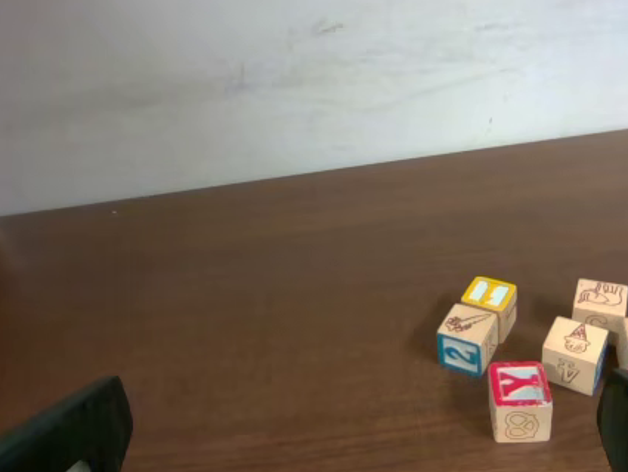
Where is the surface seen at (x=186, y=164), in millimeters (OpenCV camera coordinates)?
(-163, -93, 648)

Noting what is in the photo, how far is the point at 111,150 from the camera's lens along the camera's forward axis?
0.65 metres

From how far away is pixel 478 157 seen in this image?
574 millimetres

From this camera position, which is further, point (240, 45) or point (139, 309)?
point (240, 45)

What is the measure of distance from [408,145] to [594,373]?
40.0 centimetres

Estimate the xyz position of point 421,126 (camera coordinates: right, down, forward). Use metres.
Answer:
(0.136, -0.137, 0.588)

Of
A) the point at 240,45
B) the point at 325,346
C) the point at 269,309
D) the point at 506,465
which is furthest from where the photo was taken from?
the point at 240,45

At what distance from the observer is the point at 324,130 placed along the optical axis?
60.4 centimetres

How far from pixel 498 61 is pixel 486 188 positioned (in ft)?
0.52

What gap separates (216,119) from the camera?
610mm

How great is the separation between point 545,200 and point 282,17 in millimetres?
348

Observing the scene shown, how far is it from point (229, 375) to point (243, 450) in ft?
0.22

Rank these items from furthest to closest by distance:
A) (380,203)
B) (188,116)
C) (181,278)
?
(188,116) → (380,203) → (181,278)

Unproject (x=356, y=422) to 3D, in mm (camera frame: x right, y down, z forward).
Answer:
(27, 113, 292)

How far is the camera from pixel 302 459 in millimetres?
279

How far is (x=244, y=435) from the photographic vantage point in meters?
0.30

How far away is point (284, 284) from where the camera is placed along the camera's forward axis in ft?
1.41

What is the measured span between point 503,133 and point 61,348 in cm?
52.3

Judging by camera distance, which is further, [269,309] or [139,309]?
[139,309]

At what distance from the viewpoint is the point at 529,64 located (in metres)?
0.53

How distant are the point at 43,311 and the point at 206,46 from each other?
0.33 meters

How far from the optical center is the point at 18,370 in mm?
408

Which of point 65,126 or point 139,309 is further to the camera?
point 65,126
